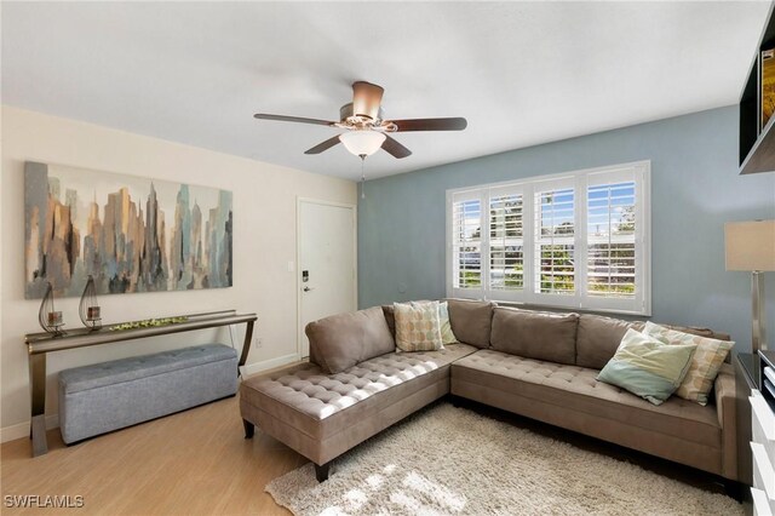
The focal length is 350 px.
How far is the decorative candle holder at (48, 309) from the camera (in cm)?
258.9
